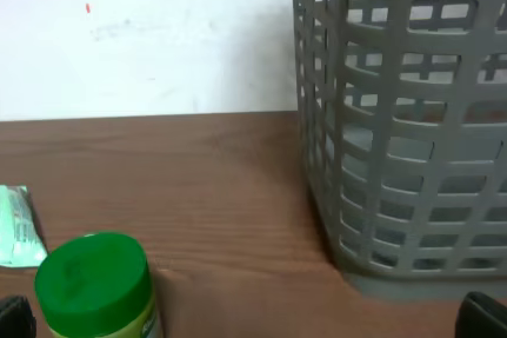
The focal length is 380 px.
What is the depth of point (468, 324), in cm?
8.3
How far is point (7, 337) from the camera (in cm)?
8.4
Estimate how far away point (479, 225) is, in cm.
23.4
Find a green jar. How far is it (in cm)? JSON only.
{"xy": [92, 282], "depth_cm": 22.1}
